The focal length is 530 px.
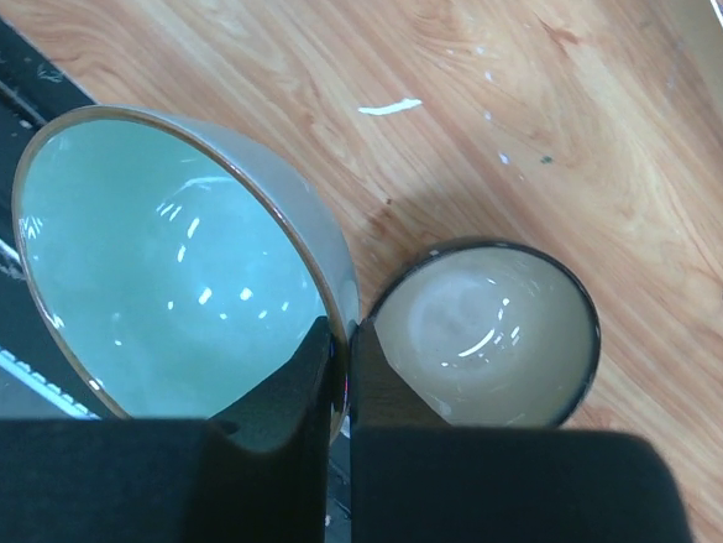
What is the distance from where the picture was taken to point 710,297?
0.337 metres

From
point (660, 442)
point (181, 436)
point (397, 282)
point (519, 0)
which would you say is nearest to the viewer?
point (181, 436)

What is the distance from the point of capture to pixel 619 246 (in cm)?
32.3

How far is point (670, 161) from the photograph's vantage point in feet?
1.009

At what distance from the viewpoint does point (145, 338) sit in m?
0.189

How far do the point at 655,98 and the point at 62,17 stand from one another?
1.058 feet

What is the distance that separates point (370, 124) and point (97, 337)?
17.8 centimetres

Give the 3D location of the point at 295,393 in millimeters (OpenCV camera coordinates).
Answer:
(-11, 21, 90)

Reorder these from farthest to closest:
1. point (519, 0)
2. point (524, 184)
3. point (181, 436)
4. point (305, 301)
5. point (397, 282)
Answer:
1. point (524, 184)
2. point (519, 0)
3. point (397, 282)
4. point (305, 301)
5. point (181, 436)

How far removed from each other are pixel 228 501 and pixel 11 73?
316 millimetres

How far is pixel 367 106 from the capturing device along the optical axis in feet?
0.949

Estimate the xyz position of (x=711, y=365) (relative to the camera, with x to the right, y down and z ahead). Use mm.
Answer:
(235, 63, 353)

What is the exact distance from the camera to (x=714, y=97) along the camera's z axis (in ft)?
0.811

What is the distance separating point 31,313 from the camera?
31.2cm

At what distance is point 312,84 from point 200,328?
0.155 meters

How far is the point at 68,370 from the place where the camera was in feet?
1.066

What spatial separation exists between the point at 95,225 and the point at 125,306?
0.100ft

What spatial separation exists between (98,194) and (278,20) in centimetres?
15.6

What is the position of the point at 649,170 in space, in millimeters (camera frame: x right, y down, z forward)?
(170, -60, 309)

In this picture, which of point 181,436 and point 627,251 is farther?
point 627,251

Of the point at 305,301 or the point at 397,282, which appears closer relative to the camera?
the point at 305,301

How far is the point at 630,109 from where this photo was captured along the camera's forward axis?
29.7 centimetres
